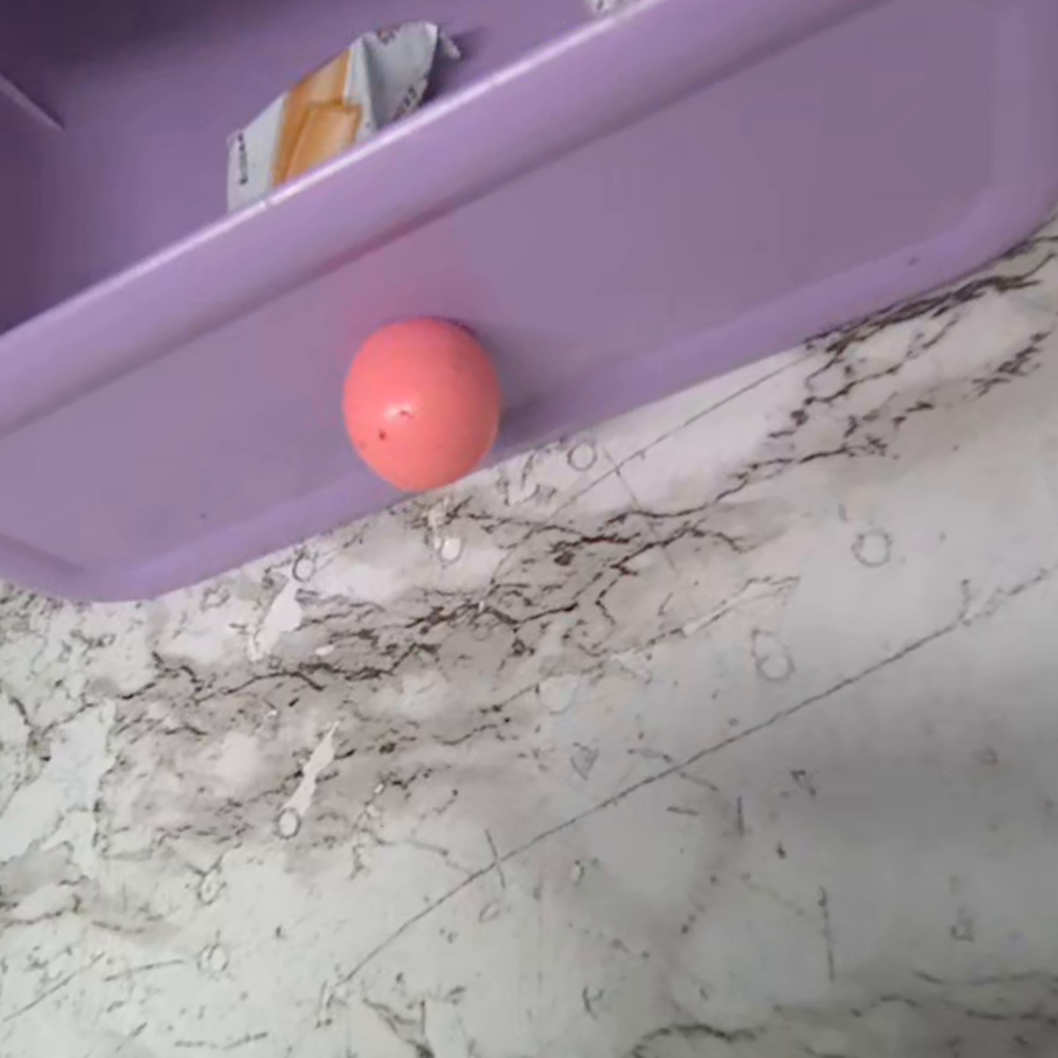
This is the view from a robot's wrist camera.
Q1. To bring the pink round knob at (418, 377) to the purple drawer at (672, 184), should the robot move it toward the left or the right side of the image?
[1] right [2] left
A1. 1

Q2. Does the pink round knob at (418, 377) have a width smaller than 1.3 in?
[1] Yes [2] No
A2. 1

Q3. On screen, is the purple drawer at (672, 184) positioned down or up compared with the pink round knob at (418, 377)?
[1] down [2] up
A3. 2

